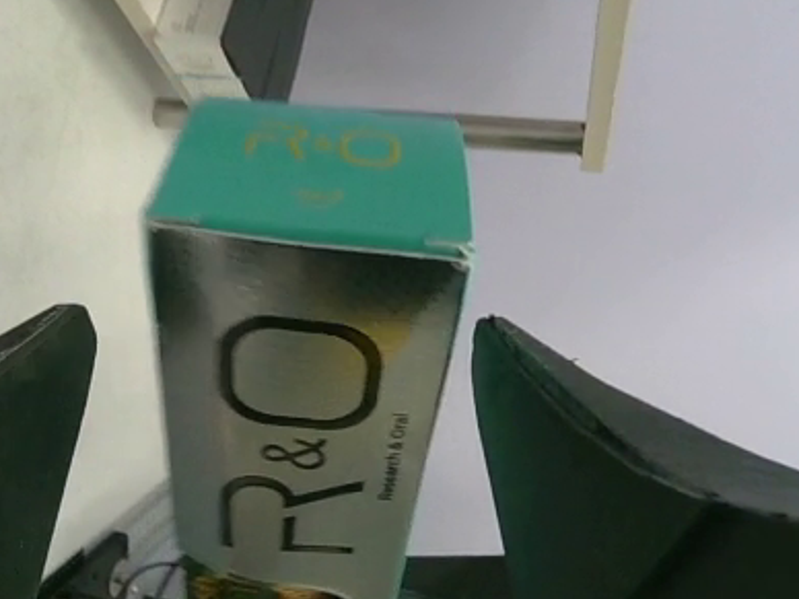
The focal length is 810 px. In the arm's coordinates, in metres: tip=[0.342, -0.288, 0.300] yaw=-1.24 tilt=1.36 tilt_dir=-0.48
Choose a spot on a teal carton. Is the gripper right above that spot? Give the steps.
Teal carton: pixel (307, 229)
Spot straight below the gripper: left of the image
Gap right in the image: about -0.039 m, after correcting for the viewing angle (in raw pixels, the point is right of the landing spot)
Gap up in the image: about 0.024 m
Image right, in the arm's axes = (cos(yaw), sin(yaw)) = (cos(-1.24), sin(-1.24)) = (0.325, -0.946)
Image up, in the arm's axes = (-sin(yaw), cos(yaw)) = (0.946, 0.325)
Move = gap right * image right + gap up * image up = -0.039 * (0.325, -0.946) + 0.024 * (0.946, 0.325) = (0.010, 0.045) m
Target = tip + move = (0.342, -0.288) + (0.010, 0.045) = (0.352, -0.243) m
Distance to move = sqrt(0.010^2 + 0.045^2) = 0.046 m
Lined up (within 0.02 m)? 0.046 >= 0.02, so no
